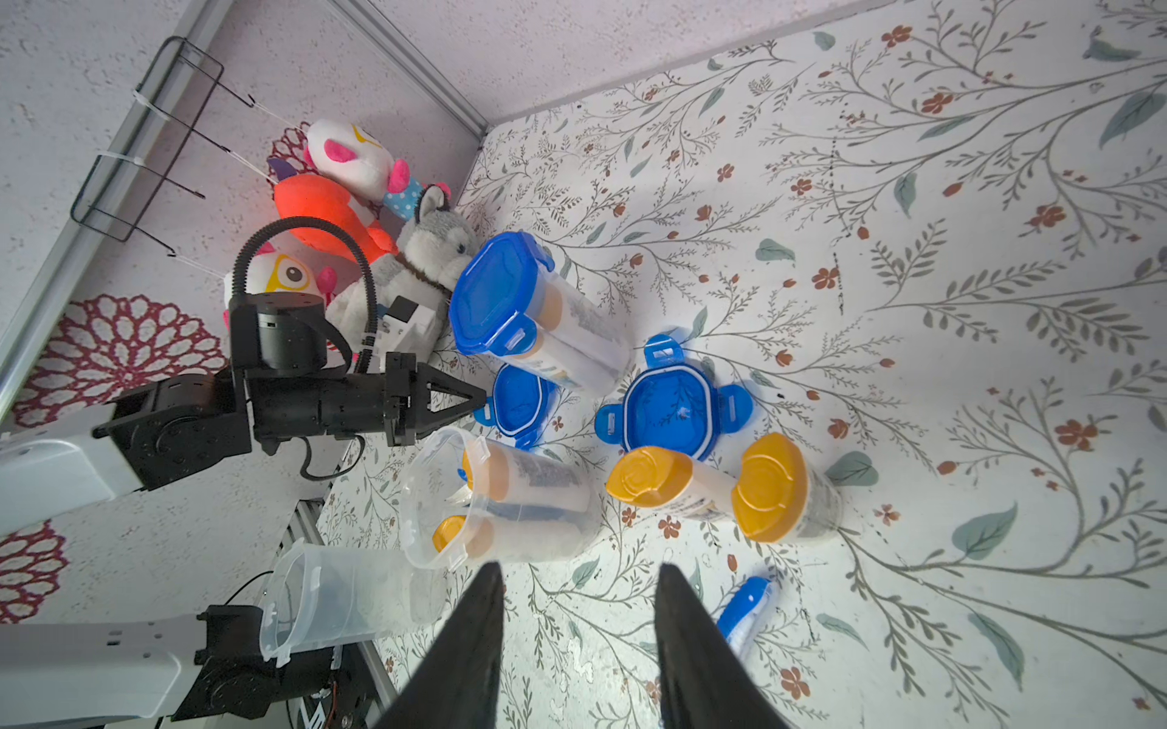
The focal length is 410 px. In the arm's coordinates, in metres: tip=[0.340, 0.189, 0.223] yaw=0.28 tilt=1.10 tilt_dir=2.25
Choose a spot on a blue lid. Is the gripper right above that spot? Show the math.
Blue lid: at (496, 287)
Going straight down, the gripper lands at: (799, 593)
Offset right in the picture: about -0.120 m
Offset up in the picture: about 0.173 m
Picture right, in the arm's axes = (cos(yaw), sin(yaw)) = (cos(0.28), sin(0.28)) = (0.961, 0.276)
Picture up, in the arm's axes = (-sin(yaw), cos(yaw)) = (-0.276, 0.961)
Move = offset right * picture right + offset up * picture up = -0.120 * (0.961, 0.276) + 0.173 * (-0.276, 0.961) = (-0.163, 0.133) m
New position = tip + move = (0.340, 0.189) + (-0.163, 0.133) = (0.177, 0.322) m
Distance to move = sqrt((-0.163)^2 + 0.133^2) = 0.210 m
Lined up (within 0.02 m)? 0.210 >= 0.02, so no
